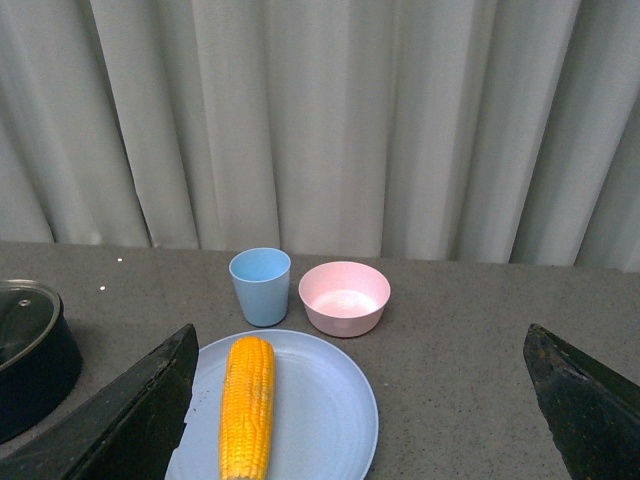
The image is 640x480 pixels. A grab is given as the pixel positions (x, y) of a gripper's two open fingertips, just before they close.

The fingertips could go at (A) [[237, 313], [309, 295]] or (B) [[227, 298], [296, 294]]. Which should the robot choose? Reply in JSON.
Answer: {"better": "B", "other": "slips"}

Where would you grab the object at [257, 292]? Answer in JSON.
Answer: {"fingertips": [[229, 302], [298, 288]]}

